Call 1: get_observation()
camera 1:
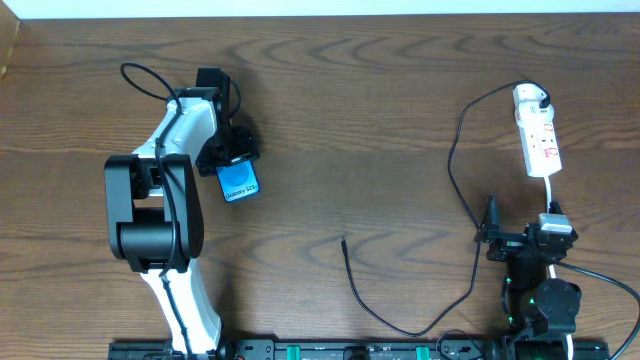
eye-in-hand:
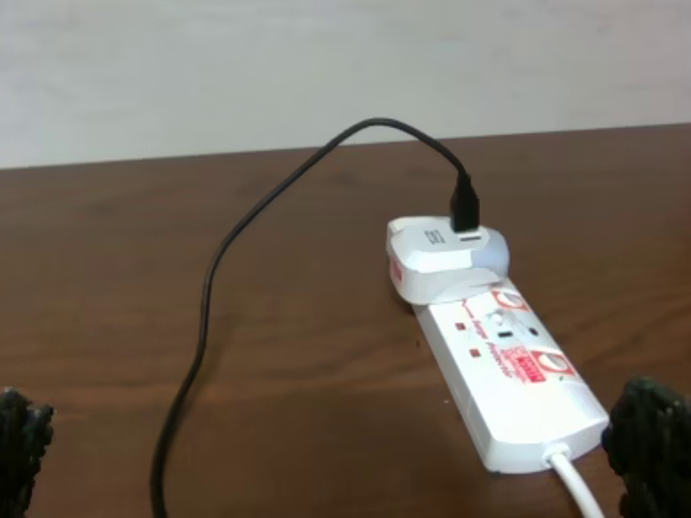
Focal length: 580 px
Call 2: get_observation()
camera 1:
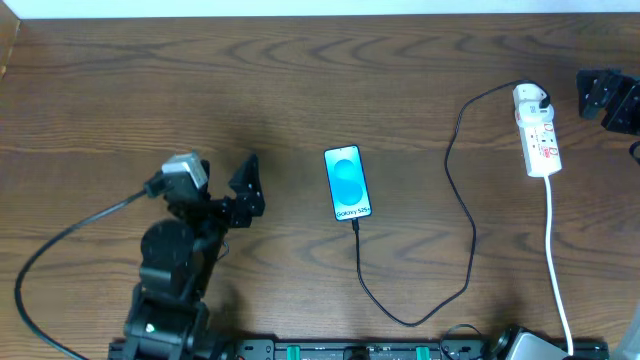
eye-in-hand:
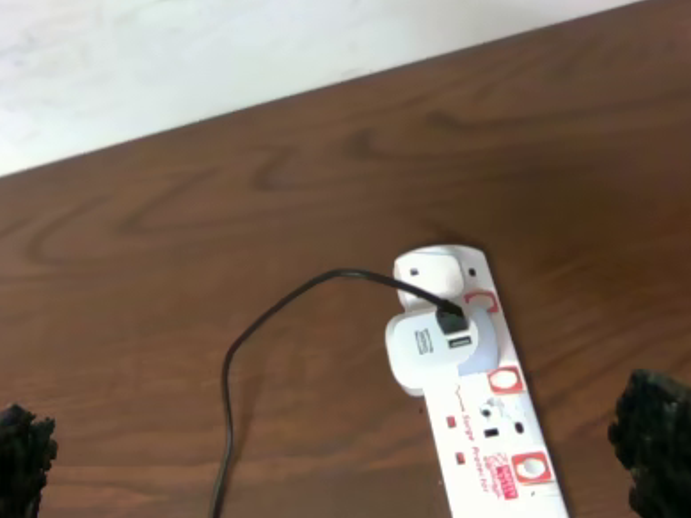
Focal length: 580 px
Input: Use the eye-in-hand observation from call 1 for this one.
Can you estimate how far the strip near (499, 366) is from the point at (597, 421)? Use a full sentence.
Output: The vector from the point at (597, 421) to the strip near (499, 366) has a length of 5.1cm.
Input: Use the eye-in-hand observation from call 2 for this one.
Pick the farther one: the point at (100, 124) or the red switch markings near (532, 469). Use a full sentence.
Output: Of the point at (100, 124) and the red switch markings near (532, 469), the one with the larger depth is the point at (100, 124).
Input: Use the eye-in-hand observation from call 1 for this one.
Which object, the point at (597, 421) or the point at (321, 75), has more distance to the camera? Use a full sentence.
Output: When the point at (597, 421) and the point at (321, 75) are compared by camera distance, the farther is the point at (321, 75).
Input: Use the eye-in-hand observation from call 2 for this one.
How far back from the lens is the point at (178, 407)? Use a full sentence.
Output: Along the camera's viewing axis, the point at (178, 407) is 44.7cm out.
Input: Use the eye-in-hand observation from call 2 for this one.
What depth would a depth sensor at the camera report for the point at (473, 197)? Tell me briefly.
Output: The depth at the point at (473, 197) is 47.2cm.
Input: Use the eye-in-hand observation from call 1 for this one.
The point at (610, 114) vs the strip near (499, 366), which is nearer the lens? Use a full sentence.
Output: Between the point at (610, 114) and the strip near (499, 366), the one closer to the camera is the strip near (499, 366).
